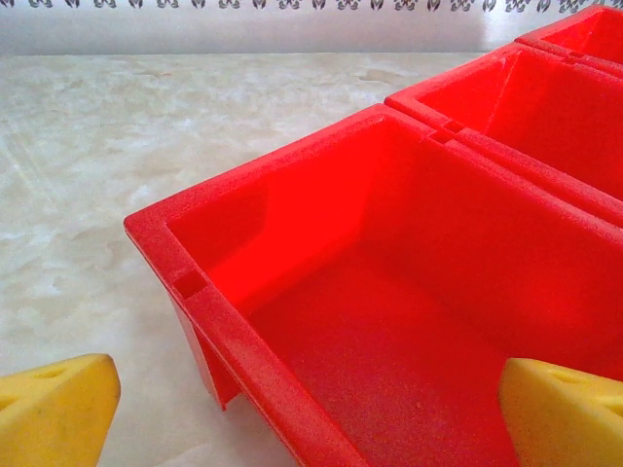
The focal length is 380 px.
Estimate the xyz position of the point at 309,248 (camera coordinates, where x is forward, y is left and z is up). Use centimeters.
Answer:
(17.9, -0.2, -0.6)

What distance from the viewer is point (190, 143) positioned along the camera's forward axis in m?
0.280

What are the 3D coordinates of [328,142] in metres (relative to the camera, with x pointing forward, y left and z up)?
(0.144, -0.009, 0.035)

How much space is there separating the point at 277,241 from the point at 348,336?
0.180 feet

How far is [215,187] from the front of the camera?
0.126m

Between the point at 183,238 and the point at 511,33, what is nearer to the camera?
the point at 183,238

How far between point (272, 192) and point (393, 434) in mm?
104

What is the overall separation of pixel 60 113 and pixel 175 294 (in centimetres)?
28.3

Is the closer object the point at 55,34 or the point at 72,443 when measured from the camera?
the point at 72,443

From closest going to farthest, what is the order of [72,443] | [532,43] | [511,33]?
[72,443]
[532,43]
[511,33]

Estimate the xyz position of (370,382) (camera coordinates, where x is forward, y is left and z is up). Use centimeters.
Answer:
(16.1, -2.7, -6.1)

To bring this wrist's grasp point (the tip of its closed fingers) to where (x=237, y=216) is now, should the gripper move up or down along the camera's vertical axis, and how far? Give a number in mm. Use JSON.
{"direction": "up", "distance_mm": 41}

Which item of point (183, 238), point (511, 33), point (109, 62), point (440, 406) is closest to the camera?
point (183, 238)

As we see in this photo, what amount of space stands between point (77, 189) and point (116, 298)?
9.6 centimetres

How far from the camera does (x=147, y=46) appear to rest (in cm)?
39.7

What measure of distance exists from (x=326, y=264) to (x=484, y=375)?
87 millimetres

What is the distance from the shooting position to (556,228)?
0.127 metres

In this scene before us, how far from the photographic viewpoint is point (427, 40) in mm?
415

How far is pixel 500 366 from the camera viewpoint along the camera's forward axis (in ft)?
0.552

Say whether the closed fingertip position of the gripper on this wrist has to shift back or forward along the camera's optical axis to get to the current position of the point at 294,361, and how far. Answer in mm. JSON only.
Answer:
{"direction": "forward", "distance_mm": 72}

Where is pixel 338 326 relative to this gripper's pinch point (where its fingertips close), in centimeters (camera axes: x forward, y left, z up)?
(8.4, -1.5, -0.7)

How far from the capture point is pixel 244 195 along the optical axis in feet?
0.431

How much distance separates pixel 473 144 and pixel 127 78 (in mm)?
323

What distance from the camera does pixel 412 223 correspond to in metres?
0.176

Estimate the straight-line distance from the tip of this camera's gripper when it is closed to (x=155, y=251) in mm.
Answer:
55

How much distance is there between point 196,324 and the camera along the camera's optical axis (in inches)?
3.76

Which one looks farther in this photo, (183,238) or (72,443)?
(183,238)
